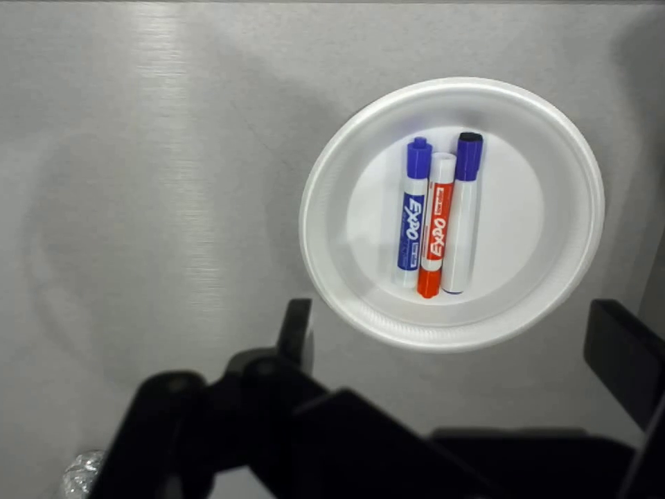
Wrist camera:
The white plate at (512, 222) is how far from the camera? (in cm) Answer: 39.8 cm
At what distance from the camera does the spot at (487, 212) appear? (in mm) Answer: 395 mm
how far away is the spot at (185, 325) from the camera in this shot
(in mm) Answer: 465 mm
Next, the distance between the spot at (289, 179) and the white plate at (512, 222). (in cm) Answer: 17.9 cm
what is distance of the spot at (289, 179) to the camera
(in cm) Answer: 39.4 cm
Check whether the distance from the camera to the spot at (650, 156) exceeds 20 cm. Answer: Yes
